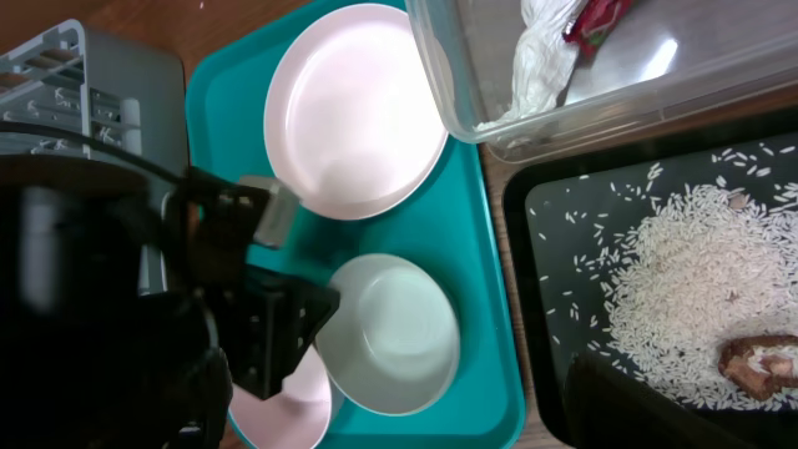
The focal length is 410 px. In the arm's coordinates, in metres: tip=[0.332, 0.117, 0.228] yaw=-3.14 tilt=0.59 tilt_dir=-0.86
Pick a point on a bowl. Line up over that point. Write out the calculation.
Bowl: at (389, 337)
Spot straight below the gripper: (517, 271)
Offset right in the image ≈ -0.104 m
Offset up in the image ≈ -0.061 m
Image right, in the arm's axes = (cos(yaw), sin(yaw)) = (cos(-3.14), sin(-3.14)) = (-1.000, -0.002)
Image up, in the arm's axes = (-sin(yaw), cos(yaw)) = (0.002, -1.000)
Move = offset right × image right + offset up × image up = -0.104 × (-1.000, -0.002) + (-0.061) × (0.002, -1.000) = (0.104, 0.061) m
Goal = tip + move = (0.332, 0.117) + (0.104, 0.061) = (0.436, 0.178) m
Distance to move = √(0.104² + 0.061²) = 0.121 m
Lined up before moving (within 0.02 m)? 0.121 ≥ 0.02, so no
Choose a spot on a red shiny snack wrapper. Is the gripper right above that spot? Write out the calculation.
Red shiny snack wrapper: at (596, 25)
Spot straight below the gripper: (517, 271)
Offset right in the image ≈ 0.052 m
Offset up in the image ≈ 0.165 m
Image right, in the arm's axes = (cos(yaw), sin(yaw)) = (cos(-3.14), sin(-3.14)) = (-1.000, -0.002)
Image up, in the arm's axes = (-sin(yaw), cos(yaw)) = (0.002, -1.000)
Move = offset right × image right + offset up × image up = 0.052 × (-1.000, -0.002) + 0.165 × (0.002, -1.000) = (-0.052, -0.165) m
Goal = tip + move = (0.332, 0.117) + (-0.052, -0.165) = (0.280, -0.048) m
Distance to move = √((-0.052)² + (-0.165)²) = 0.173 m
Lined up (within 0.02 m)? 0.173 ≥ 0.02, so no
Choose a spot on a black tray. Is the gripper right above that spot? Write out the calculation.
Black tray: at (763, 428)
Spot straight below the gripper: (517, 271)
Offset right in the image ≈ 0.146 m
Offset up in the image ≈ -0.088 m
Image right, in the arm's axes = (cos(yaw), sin(yaw)) = (cos(-3.14), sin(-3.14)) = (-1.000, -0.002)
Image up, in the arm's axes = (-sin(yaw), cos(yaw)) = (0.002, -1.000)
Move = offset right × image right + offset up × image up = 0.146 × (-1.000, -0.002) + (-0.088) × (0.002, -1.000) = (-0.146, 0.088) m
Goal = tip + move = (0.332, 0.117) + (-0.146, 0.088) = (0.186, 0.205) m
Distance to move = √((-0.146)² + 0.088²) = 0.170 m
Lined up (within 0.02 m)? 0.170 ≥ 0.02, so no
